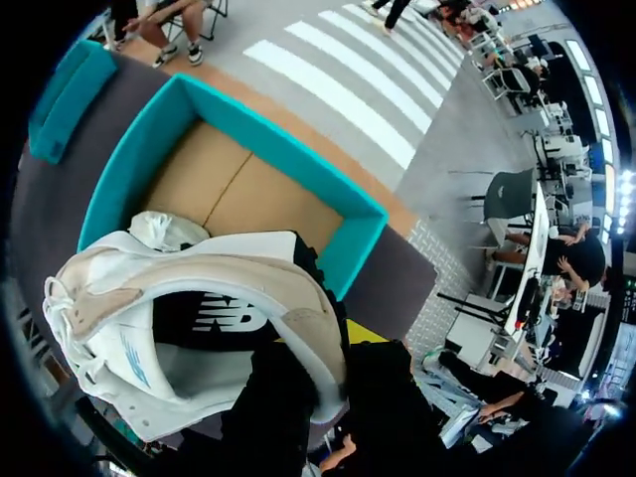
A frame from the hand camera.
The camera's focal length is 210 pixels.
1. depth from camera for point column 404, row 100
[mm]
Approx. 1340 mm.
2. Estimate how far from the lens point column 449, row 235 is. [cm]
Approx. 161.0 cm.
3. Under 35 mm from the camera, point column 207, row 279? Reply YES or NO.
NO.
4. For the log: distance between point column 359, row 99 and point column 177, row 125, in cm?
Approx. 134.2 cm.
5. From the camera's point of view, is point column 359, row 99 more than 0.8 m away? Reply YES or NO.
YES.
